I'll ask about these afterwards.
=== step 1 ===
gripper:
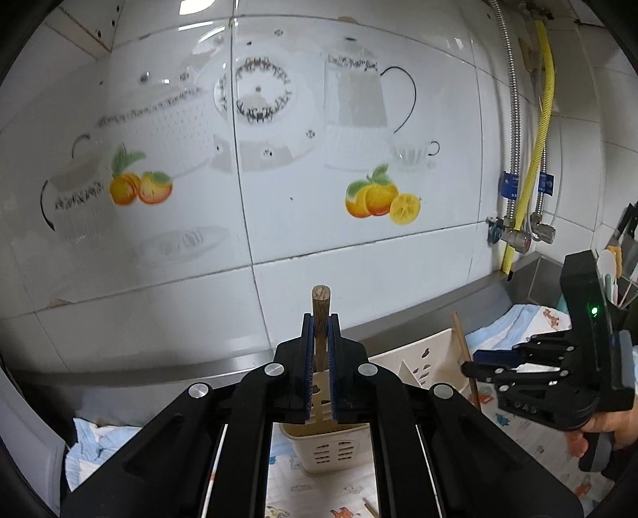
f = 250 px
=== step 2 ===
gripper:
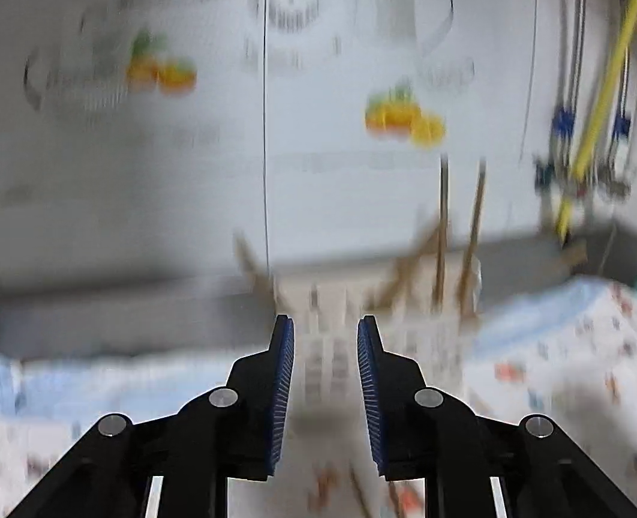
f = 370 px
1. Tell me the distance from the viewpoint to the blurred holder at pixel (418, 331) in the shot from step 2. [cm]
Roughly 29.4 cm
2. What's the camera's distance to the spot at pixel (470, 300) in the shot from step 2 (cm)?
Roughly 34.9 cm
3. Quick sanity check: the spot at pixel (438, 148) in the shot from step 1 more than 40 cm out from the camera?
No
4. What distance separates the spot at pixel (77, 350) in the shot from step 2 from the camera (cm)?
Roughly 35.2 cm
